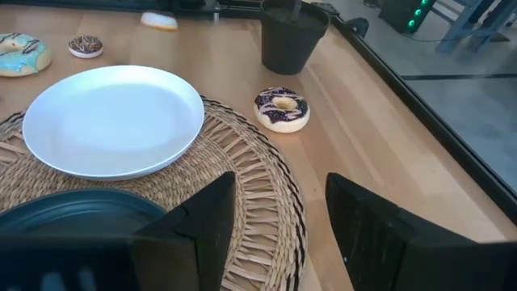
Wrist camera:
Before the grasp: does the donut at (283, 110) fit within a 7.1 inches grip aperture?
yes
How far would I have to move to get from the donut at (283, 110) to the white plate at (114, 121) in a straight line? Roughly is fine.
roughly 9 inches
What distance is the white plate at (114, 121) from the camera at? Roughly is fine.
roughly 13 inches
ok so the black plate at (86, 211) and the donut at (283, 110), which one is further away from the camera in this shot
the donut
